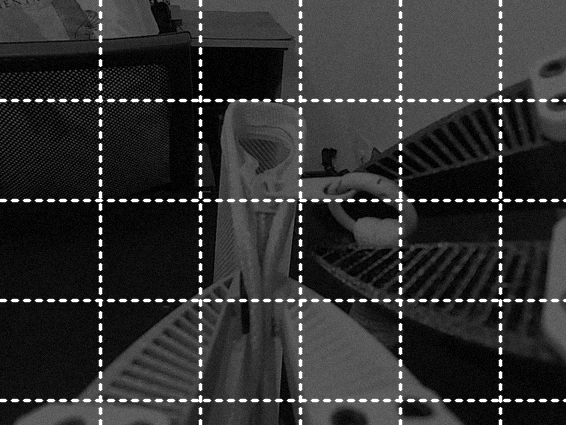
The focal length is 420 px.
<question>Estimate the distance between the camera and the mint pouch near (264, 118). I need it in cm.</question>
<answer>20.1 cm</answer>
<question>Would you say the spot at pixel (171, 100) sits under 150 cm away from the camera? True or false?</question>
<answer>true</answer>
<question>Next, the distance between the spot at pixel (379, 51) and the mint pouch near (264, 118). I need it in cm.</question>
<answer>140.9 cm</answer>
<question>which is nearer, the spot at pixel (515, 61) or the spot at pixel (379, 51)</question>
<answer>the spot at pixel (515, 61)</answer>
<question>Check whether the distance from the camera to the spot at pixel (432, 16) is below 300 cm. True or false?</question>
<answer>true</answer>
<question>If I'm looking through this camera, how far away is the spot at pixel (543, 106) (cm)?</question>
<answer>9.7 cm</answer>
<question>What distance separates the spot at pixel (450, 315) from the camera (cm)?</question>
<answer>8.0 cm</answer>
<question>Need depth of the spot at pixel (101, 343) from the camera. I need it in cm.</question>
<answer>31.3 cm</answer>
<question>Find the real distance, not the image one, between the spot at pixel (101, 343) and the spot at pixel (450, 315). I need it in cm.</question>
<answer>29.7 cm</answer>
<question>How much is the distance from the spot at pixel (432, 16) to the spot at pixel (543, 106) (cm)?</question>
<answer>126.9 cm</answer>
